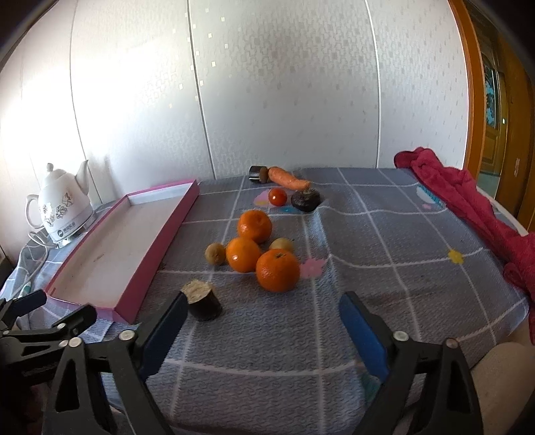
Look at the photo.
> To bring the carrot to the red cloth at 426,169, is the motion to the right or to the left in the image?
right
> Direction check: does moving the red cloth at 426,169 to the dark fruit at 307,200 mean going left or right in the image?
left
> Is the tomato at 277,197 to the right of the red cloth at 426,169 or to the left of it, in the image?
left
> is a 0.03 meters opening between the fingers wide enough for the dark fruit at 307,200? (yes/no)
No
